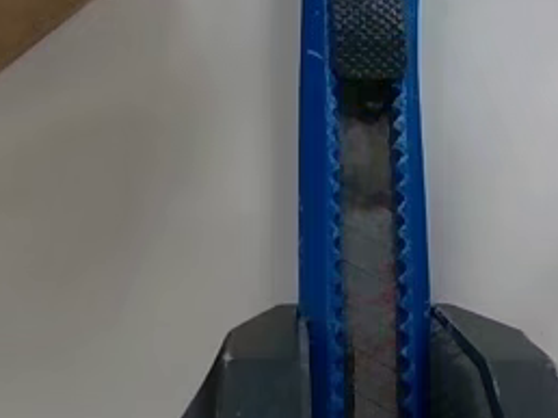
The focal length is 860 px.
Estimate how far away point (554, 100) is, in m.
0.116
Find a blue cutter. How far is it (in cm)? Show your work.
Location: (364, 191)
Endpoints: (300, 270), (427, 266)
Apparent size = √((427 - 300)² + (270 - 266)²) = 127 px
Real size ≈ 1.4 cm
Depth = focal length × real size / apparent size = 860 × 1.4 / 127 = 9.5 cm
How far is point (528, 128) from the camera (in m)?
0.116
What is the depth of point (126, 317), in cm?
11.1
